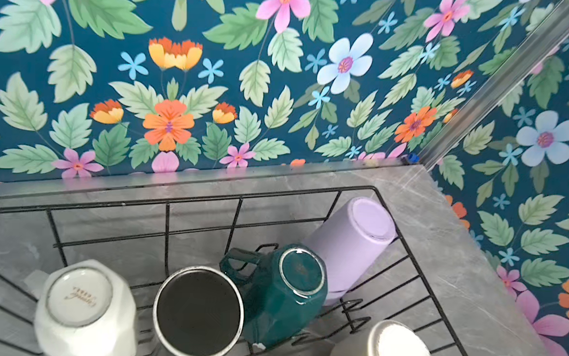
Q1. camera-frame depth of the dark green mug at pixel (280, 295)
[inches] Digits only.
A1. 11.4

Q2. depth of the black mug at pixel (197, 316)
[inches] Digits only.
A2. 10.2

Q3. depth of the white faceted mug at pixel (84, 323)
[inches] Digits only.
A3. 8.3

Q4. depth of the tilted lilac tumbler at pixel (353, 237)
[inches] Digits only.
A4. 13.7

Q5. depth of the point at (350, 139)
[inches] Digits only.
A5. 25.9

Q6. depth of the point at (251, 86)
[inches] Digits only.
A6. 18.5

